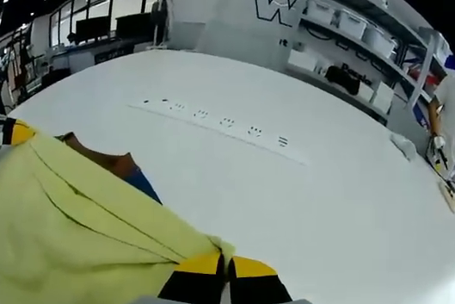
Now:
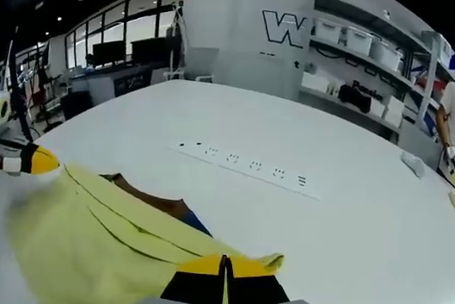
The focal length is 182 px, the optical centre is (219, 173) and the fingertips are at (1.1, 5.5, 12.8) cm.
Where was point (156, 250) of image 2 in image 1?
[88, 215]
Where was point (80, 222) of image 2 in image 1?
[24, 189]
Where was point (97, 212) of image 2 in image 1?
[41, 176]
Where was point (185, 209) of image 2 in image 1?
[131, 165]
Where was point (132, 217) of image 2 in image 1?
[71, 177]
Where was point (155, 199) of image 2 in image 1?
[103, 156]
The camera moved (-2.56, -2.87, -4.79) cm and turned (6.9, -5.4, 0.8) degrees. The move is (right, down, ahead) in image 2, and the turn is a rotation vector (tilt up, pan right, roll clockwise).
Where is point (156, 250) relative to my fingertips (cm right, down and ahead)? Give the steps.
In image 1: (88, 215)
Lens distortion: too large to triangulate
Depth ≈ 15.9 cm
Right of the camera ≈ -6.1 cm
Down from the camera ≈ 7.5 cm
Offset = (right, down, depth) - fingertips = (-6.1, 7.5, 15.9) - (1.1, 5.5, 12.8) = (-7.2, 2.0, 3.1) cm
Between the fingers? no
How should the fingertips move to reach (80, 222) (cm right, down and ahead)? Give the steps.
In image 1: (24, 189)
Lens distortion: too large to triangulate
Depth ≈ 17.4 cm
Right of the camera ≈ -17.5 cm
Down from the camera ≈ 6.3 cm
Offset = (right, down, depth) - fingertips = (-17.5, 6.3, 17.4) - (1.1, 5.5, 12.8) = (-18.6, 0.8, 4.6) cm
Between the fingers? no
